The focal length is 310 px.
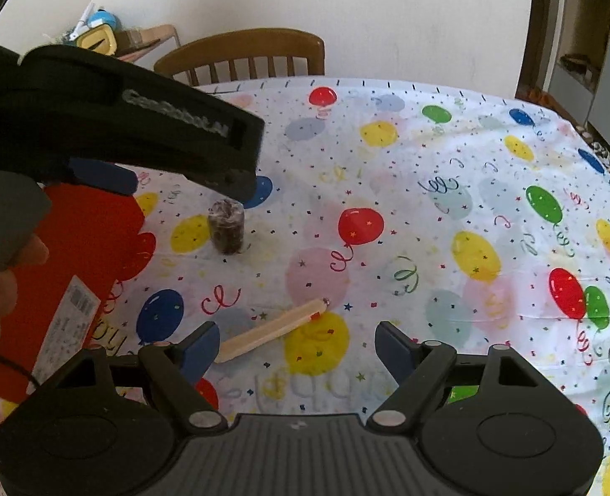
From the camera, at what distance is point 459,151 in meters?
0.295

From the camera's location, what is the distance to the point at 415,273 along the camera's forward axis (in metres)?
0.210

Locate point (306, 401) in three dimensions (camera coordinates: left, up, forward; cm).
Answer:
(-0.1, -8.7, 16.5)

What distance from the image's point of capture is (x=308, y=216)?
0.253 metres

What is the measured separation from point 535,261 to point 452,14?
3.194ft

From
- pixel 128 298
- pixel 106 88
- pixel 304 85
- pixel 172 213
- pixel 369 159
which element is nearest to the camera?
pixel 106 88

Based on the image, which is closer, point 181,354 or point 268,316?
point 181,354

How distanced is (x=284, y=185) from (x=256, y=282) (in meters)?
0.102

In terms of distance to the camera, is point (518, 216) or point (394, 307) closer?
point (394, 307)

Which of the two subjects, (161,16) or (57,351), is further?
(161,16)

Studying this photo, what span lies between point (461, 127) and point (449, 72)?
0.805 metres

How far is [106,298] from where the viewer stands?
8.68 inches

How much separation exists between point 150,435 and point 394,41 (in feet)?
3.704

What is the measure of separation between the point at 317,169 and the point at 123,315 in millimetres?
213

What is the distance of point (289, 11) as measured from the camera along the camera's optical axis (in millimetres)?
814

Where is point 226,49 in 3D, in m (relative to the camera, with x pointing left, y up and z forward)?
(0.189, 0.489, 0.647)

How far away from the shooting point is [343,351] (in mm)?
182

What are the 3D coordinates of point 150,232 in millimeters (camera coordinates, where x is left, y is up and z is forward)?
(140, 14, 261)

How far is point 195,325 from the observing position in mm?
201

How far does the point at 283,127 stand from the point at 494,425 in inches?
13.80

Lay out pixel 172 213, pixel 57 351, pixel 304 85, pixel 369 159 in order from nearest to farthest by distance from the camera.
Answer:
1. pixel 57 351
2. pixel 172 213
3. pixel 369 159
4. pixel 304 85

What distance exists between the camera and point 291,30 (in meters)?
0.590

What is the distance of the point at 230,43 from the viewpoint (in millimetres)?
634
